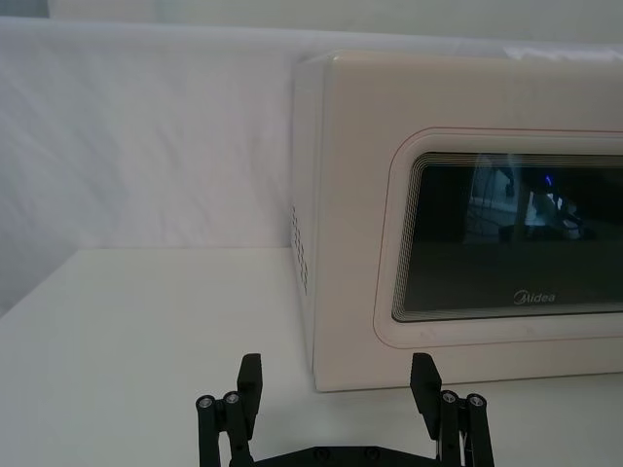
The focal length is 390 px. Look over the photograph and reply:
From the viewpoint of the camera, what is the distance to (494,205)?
10.80 inches

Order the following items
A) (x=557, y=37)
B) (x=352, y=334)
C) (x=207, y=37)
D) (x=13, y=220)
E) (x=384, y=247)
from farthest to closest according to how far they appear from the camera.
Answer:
1. (x=557, y=37)
2. (x=13, y=220)
3. (x=207, y=37)
4. (x=352, y=334)
5. (x=384, y=247)

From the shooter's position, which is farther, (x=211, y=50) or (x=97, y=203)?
(x=97, y=203)

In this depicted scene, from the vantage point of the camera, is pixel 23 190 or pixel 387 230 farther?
pixel 23 190

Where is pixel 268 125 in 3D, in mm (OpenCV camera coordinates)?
(-62, -142, 510)

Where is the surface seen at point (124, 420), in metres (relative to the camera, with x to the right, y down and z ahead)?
(-0.150, 0.148, 0.302)

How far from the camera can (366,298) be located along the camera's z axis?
30.0 cm

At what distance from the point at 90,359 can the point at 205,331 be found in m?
0.11

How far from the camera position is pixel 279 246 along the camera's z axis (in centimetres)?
58.3

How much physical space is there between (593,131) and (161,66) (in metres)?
0.45

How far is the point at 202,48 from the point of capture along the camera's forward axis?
0.46 m

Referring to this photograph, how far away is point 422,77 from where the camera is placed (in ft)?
0.76

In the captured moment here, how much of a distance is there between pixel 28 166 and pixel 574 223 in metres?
0.61

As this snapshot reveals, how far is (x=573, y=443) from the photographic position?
12.06 inches

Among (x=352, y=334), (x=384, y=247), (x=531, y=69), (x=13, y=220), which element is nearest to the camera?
(x=531, y=69)

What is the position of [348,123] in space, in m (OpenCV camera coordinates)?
(0.020, -0.067, 0.235)

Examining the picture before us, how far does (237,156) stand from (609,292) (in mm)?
435

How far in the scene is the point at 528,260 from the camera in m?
0.30

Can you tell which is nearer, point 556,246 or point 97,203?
point 556,246

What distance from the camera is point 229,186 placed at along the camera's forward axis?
54.0 cm

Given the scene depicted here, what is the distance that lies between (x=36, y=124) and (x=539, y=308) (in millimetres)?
595

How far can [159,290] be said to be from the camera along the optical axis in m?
0.47

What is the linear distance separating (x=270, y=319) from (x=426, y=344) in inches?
6.95
